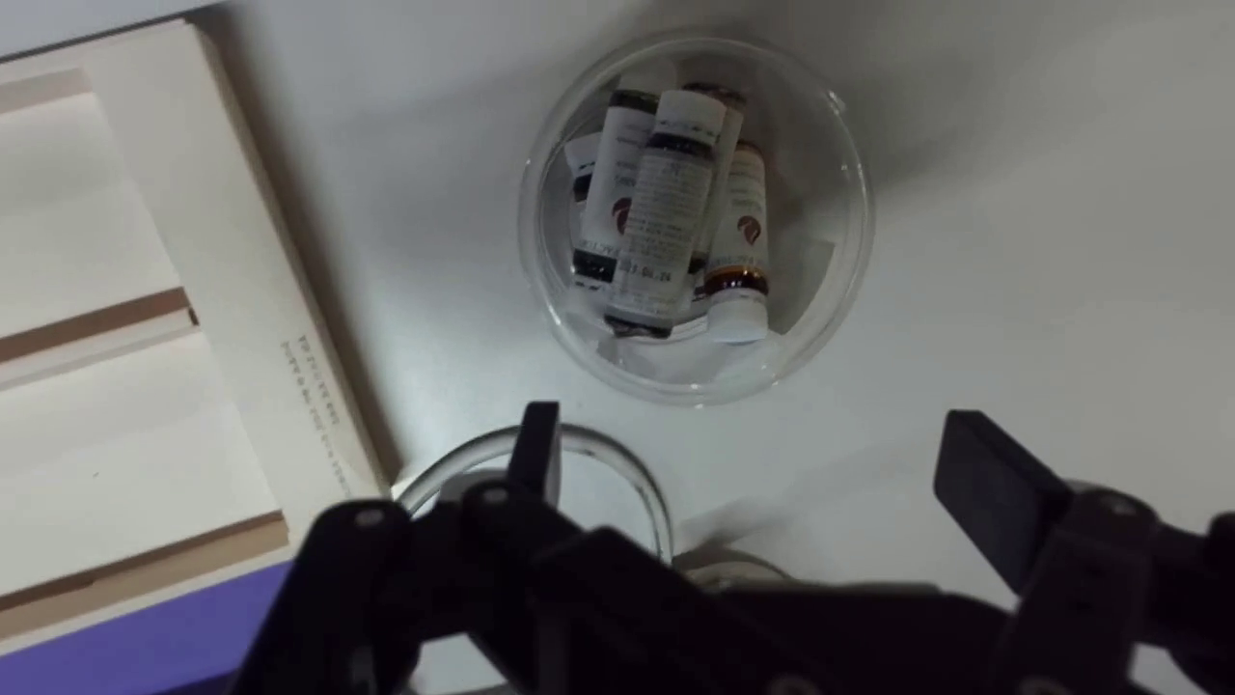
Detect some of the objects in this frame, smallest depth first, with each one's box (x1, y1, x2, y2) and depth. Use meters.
- small labeled vial: [605, 90, 727, 339], 0.232 m
- small labeled vial: [572, 61, 676, 291], 0.241 m
- small labeled vial: [682, 82, 747, 274], 0.246 m
- small labeled vial: [704, 141, 769, 344], 0.254 m
- small labeled vial: [563, 132, 600, 246], 0.271 m
- white cardboard box: [0, 21, 389, 652], 0.272 m
- clear round container: [519, 33, 873, 405], 0.306 m
- clear round container: [395, 424, 674, 695], 0.312 m

